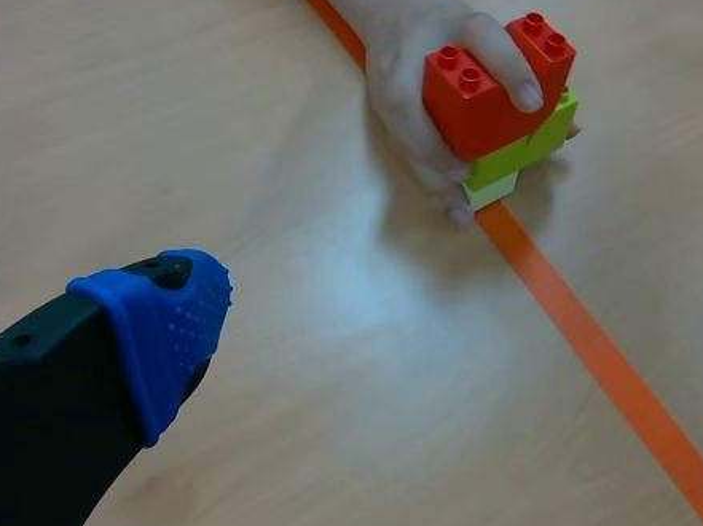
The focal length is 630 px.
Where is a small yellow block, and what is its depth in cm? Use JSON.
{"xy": [547, 137], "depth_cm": 33.7}
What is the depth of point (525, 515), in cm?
28.0
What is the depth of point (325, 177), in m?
0.36
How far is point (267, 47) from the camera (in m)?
0.41
